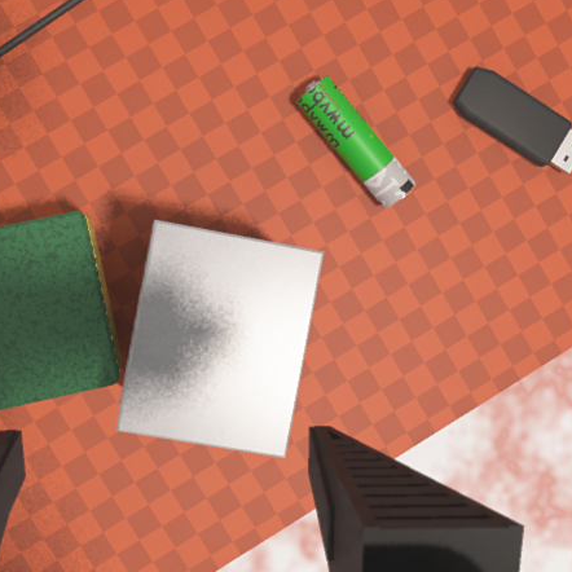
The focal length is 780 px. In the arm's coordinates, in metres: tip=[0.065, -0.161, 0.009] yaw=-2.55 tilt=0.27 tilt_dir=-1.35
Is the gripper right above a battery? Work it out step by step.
Battery: at (356, 141)
Going straight down, the gripper lands at: (157, 372)
Error right in the image ≈ 0.071 m
Error up in the image ≈ 0.070 m
Image right, in the arm's axes = (cos(yaw), sin(yaw)) = (cos(-2.55), sin(-2.55)) = (-0.830, -0.558)
Image up, in the arm's axes = (-sin(yaw), cos(yaw)) = (0.558, -0.830)
Move = error right × image right + error up × image up = 0.071 × (-0.830, -0.558) + 0.070 × (0.558, -0.830) = (-0.020, -0.098) m
Target = tip + move = (0.065, -0.161) + (-0.020, -0.098) = (0.045, -0.259) m
Length of the move = √((-0.020)² + (-0.098)²) = 0.100 m
Lined up (within 0.02 m)? 0.100 ≥ 0.02, so no
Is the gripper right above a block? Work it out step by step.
Block: at (219, 339)
Going straight down, the gripper lands at: (157, 372)
Error right in the image ≈ 0.017 m
Error up in the image ≈ 0.009 m
Image right, in the arm's axes = (cos(yaw), sin(yaw)) = (cos(-2.55), sin(-2.55)) = (-0.830, -0.558)
Image up, in the arm's axes = (-sin(yaw), cos(yaw)) = (0.558, -0.830)
Move = error right × image right + error up × image up = 0.017 × (-0.830, -0.558) + 0.009 × (0.558, -0.830) = (-0.009, -0.017) m
Target = tip + move = (0.065, -0.161) + (-0.009, -0.017) = (0.056, -0.178) m
Length of the move = √((-0.009)² + (-0.017)²) = 0.019 m
Lined up (within 0.02 m)? 0.019 < 0.02, so yes
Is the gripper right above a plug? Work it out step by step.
Plug: at (519, 121)
Going straight down, the gripper lands at: (157, 372)
Error right in the image ≈ 0.133 m
Error up in the image ≈ 0.078 m
Image right, in the arm's axes = (cos(yaw), sin(yaw)) = (cos(-2.55), sin(-2.55)) = (-0.830, -0.558)
Image up, in the arm's axes = (-sin(yaw), cos(yaw)) = (0.558, -0.830)
Move = error right × image right + error up × image up = 0.133 × (-0.830, -0.558) + 0.078 × (0.558, -0.830) = (-0.067, -0.139) m
Target = tip + move = (0.065, -0.161) + (-0.067, -0.139) = (-0.002, -0.300) m
Length of the move = √((-0.067)² + (-0.139)²) = 0.154 m
Lined up (within 0.02 m)? 0.154 ≥ 0.02, so no
